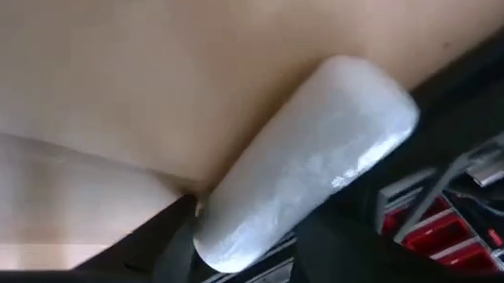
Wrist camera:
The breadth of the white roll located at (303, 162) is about 2.4 centimeters.
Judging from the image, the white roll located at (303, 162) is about 7.0 centimeters long.
